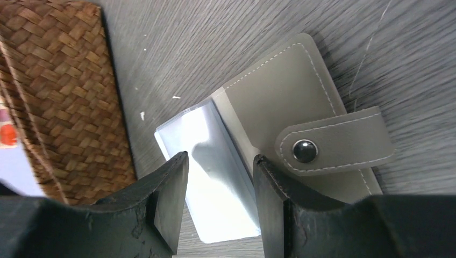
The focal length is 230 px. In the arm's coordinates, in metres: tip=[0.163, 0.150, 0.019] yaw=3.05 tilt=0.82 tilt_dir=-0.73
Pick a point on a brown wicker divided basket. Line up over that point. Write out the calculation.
Brown wicker divided basket: pixel (59, 91)
Spot straight below the gripper: (220, 160)
Gap right in the image ≈ -0.156 m
Gap up in the image ≈ 0.027 m
Image right, in the arm's axes = (cos(yaw), sin(yaw)) = (cos(3.05), sin(3.05)) = (-0.996, 0.091)
Image up, in the arm's axes = (-sin(yaw), cos(yaw)) = (-0.091, -0.996)
Move = gap right · image right + gap up · image up = -0.156 · (-0.996, 0.091) + 0.027 · (-0.091, -0.996) = (0.153, -0.041) m
Goal = tip + move = (0.163, 0.150) + (0.153, -0.041) = (0.316, 0.109) m
Distance to move = √(0.153² + (-0.041)²) = 0.158 m
Lined up already (within 0.02 m)? 0.158 ≥ 0.02, so no
